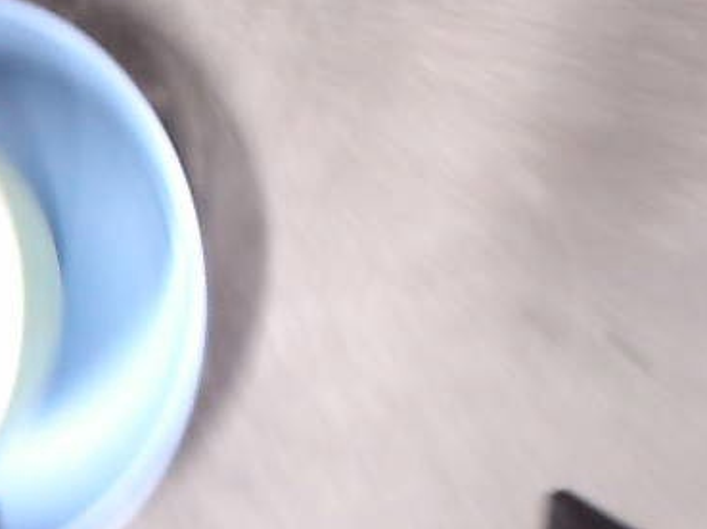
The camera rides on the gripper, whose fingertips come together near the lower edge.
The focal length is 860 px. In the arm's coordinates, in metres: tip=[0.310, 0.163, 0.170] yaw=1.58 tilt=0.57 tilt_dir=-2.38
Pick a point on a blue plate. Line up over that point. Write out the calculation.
Blue plate: at (35, 87)
Going straight down, the gripper lands at: (464, 429)
Offset right in the picture: about -0.138 m
Offset up in the picture: about 0.109 m
Picture right, in the arm's axes = (cos(yaw), sin(yaw)) = (cos(1.58), sin(1.58)) = (-0.009, 1.000)
Picture up, in the arm's axes = (-sin(yaw), cos(yaw)) = (-1.000, -0.009)
Move = offset right * picture right + offset up * picture up = -0.138 * (-0.009, 1.000) + 0.109 * (-1.000, -0.009) = (-0.108, -0.139) m
New position = tip + move = (0.310, 0.163) + (-0.108, -0.139) = (0.202, 0.024) m
Length of the move = sqrt((-0.108)^2 + (-0.139)^2) = 0.176 m
Lined up already (within 0.02 m)? 0.176 >= 0.02, so no
